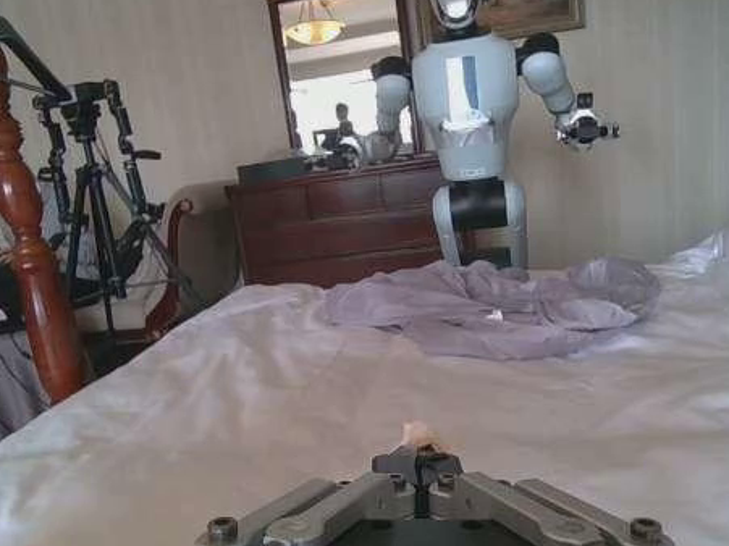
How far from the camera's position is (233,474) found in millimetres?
625

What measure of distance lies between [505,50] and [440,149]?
31.4 cm

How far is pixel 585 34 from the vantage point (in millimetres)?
3151

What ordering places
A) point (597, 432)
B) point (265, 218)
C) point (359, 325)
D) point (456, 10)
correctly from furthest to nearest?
point (265, 218), point (456, 10), point (359, 325), point (597, 432)

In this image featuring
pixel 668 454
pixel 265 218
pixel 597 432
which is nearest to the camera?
pixel 668 454

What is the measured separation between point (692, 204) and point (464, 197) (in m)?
1.90

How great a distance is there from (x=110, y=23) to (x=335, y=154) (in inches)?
100.28

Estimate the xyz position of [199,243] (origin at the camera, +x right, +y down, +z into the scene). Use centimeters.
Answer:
(-78.2, -13.8, 305.4)

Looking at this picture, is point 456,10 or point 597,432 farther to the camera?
point 456,10

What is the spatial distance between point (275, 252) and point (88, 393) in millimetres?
2200

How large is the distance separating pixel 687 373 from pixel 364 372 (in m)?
0.43

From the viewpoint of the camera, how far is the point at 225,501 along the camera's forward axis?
0.57 meters

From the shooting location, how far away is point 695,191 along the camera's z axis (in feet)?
10.42

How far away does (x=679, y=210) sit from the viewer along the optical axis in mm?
3211

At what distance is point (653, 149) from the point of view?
3186 millimetres

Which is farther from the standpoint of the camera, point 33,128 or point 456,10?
point 33,128

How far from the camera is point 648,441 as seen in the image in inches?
23.03

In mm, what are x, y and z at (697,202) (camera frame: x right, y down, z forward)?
(1687, -354, 3183)

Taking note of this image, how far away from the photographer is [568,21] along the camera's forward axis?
123.60 inches

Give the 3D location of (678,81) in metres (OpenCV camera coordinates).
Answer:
(1.529, -0.931, 3.105)

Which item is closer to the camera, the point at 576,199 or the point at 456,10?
the point at 456,10

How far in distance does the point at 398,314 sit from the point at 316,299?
0.41m

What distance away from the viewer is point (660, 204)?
322.4cm
